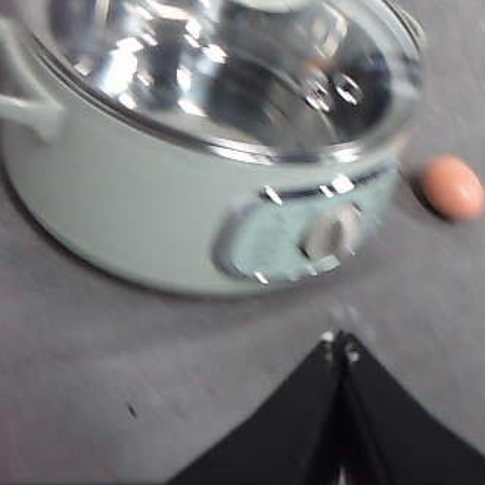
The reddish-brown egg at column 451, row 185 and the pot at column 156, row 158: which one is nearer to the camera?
The pot.
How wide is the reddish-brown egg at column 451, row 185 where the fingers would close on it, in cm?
6.1 centimeters.
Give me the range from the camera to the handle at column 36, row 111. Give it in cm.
31.6 centimeters.
